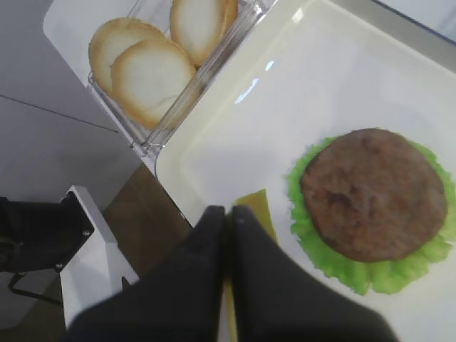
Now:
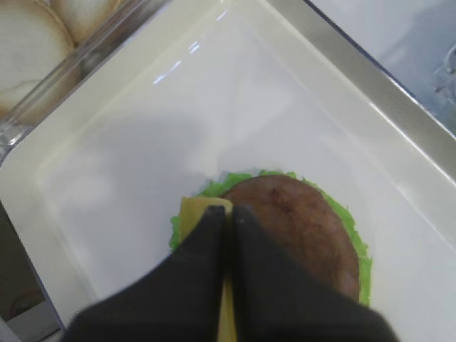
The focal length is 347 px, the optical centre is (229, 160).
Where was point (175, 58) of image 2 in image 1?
[267, 62]
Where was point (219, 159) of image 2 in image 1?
[314, 132]
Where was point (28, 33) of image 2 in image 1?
[164, 64]
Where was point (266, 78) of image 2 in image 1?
[344, 63]
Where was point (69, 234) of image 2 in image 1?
[207, 205]
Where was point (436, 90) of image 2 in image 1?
out of view
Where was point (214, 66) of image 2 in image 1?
[300, 62]
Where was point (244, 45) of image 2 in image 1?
[321, 41]
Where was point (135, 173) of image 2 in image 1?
[249, 154]
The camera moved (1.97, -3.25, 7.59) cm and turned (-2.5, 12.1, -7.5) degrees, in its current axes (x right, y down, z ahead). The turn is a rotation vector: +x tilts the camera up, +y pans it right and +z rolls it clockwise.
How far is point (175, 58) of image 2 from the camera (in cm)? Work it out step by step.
In image 1: (267, 62)
Lens distortion: small
Corrected for the turn = (267, 62) rotated by (2.5, -12.1, 7.5) degrees = (207, 47)
Shift in x = 207 - 175 = 32 px
Pixels from centre = 207 - 229 = -22 px
Depth = (focal length × move right - pixels from centre × move ahead) / shift = (347 × 1.97 - (-22) × 7.59) / 32 = (683.59 - (-166.98)) / 32 = 850.57 / 32 = 26.6 cm
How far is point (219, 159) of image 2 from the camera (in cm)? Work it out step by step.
In image 1: (314, 132)
Lens distortion: small
Corrected for the turn = (314, 132) rotated by (2.5, -12.1, 7.5) degrees = (243, 124)
Shift in y = 124 - 159 = -35 px
Pixels from centre = 124 - 160 = -36 px
Depth = (focal length × move down - pixels from centre × move ahead) / shift = (347 × (-3.25) - (-36) × 7.59) / (-35) = (-1127.75 - (-273.24)) / (-35) = -854.51 / (-35) = 24.4 cm
